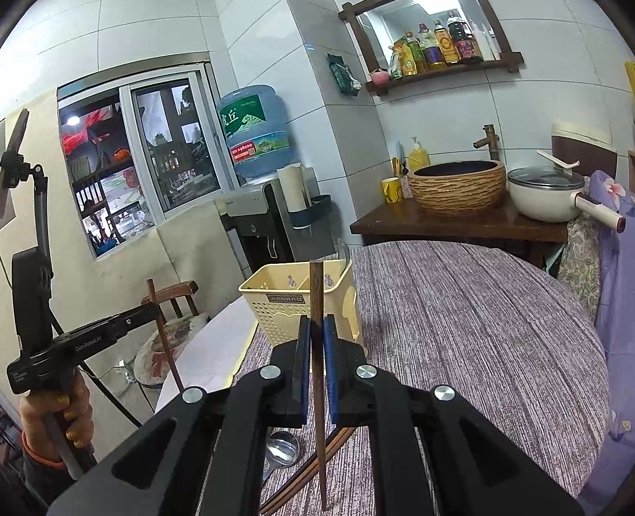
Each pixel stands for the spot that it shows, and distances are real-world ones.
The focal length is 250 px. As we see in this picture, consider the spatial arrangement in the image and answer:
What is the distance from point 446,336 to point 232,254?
40.41 inches

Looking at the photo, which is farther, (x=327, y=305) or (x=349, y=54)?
(x=349, y=54)

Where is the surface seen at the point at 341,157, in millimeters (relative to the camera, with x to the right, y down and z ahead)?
(92, -390, 928)

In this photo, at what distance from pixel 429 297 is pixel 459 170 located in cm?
73.1

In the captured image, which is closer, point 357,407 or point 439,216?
point 357,407

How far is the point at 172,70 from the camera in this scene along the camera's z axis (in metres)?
0.806

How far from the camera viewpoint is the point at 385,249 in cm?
66.9

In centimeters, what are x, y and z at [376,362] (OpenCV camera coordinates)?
(8.5, 15.1, 33.8)

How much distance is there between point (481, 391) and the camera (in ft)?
0.748

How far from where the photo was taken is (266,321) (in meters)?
0.334

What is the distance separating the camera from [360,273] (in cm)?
59.2

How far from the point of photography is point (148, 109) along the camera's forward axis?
0.822 m

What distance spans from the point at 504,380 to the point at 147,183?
1228mm

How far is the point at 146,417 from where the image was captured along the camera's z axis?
750mm

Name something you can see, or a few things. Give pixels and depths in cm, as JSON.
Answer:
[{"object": "metal spoon", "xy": [283, 449], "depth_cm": 22.1}]

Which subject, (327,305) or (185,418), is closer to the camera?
(185,418)

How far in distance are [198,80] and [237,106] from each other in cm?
42.3

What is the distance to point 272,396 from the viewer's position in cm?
6.9
